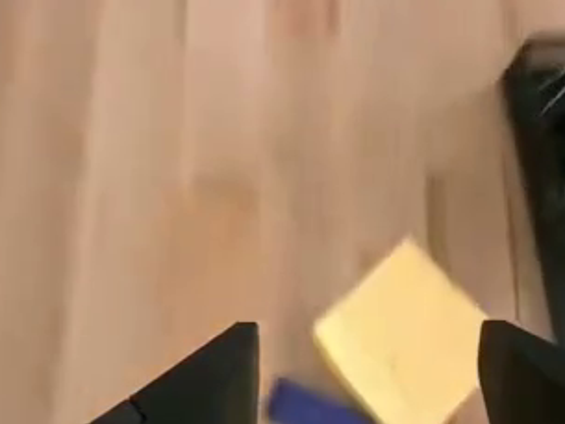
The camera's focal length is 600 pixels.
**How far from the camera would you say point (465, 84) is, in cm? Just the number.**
33.7

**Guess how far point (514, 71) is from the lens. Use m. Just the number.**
0.324

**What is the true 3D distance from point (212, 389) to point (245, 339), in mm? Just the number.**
20

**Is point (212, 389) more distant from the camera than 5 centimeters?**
yes

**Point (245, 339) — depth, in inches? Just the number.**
3.8

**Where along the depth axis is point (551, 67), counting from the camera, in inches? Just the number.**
12.4

